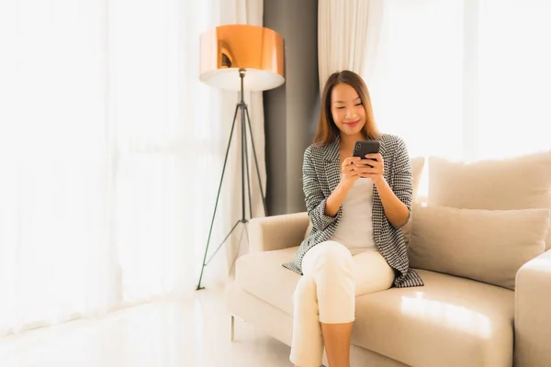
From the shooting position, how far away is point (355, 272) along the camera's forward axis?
1302 millimetres

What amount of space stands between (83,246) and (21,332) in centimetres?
49

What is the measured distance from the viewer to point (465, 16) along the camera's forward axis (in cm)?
208

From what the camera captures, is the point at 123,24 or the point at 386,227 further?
the point at 123,24

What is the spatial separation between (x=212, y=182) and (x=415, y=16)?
1.59 meters

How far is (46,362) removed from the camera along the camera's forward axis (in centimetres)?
164

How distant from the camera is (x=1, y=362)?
1659 millimetres

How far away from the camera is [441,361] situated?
103 cm

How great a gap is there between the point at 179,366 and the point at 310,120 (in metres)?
1.84

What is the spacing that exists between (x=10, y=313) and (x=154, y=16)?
1783 mm

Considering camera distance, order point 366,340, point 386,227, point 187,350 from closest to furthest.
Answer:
point 366,340, point 386,227, point 187,350

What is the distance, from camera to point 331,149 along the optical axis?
1657 millimetres

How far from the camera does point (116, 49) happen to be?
2.24 meters

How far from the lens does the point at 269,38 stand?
2215mm

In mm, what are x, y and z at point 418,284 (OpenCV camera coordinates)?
(489, 347, 1355)

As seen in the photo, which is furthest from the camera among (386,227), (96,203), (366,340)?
(96,203)

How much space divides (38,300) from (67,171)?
0.68 meters

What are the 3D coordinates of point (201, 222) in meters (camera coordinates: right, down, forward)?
(-0.48, 0.26, 2.59)

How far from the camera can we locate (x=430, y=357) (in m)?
1.05

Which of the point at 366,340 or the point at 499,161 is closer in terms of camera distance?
the point at 366,340

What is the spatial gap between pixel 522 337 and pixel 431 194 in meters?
0.75

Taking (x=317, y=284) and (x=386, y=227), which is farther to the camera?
(x=386, y=227)

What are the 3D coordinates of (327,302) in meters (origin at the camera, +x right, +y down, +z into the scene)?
(0.15, 0.35, 1.17)
